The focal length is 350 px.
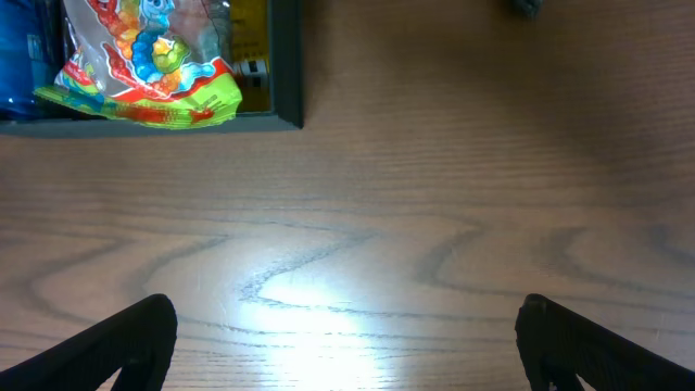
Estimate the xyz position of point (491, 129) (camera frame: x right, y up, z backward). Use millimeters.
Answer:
(110, 48, -262)

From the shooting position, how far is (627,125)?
257mm

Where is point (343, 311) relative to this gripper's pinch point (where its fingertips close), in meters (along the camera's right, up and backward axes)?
(0.000, -0.058, -0.183)

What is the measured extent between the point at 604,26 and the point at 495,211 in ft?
0.504

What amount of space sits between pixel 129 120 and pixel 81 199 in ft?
0.437

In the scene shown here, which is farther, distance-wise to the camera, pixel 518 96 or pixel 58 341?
pixel 58 341

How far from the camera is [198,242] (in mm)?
280

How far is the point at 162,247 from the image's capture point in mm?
281

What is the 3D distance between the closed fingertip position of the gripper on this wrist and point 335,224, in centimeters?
17.9

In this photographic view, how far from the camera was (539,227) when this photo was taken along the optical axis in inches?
10.44

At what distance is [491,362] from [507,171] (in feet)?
0.493

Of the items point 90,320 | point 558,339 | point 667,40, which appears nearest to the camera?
point 558,339

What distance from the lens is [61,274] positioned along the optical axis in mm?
287

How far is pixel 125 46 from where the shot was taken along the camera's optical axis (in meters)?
0.179

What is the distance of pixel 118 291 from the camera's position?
286mm

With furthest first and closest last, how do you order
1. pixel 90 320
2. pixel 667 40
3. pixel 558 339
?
pixel 90 320 → pixel 667 40 → pixel 558 339

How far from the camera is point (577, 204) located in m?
0.263

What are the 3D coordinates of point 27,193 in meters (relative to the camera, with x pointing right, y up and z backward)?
(-0.257, 0.000, -0.283)

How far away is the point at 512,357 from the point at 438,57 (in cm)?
23.8

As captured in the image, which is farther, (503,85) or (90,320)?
(90,320)

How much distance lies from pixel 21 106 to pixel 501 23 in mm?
315

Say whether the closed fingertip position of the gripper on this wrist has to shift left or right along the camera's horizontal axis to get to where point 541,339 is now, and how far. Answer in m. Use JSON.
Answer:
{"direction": "right", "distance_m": 0.048}

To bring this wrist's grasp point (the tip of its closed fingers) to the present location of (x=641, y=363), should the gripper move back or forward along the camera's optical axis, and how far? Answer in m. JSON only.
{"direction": "back", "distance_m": 0.035}

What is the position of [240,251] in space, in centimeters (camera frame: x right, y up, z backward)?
(-8.2, -4.5, -27.9)

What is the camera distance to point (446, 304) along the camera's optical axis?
0.897ft

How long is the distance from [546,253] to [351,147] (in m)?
0.169

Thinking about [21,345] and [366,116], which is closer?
[366,116]
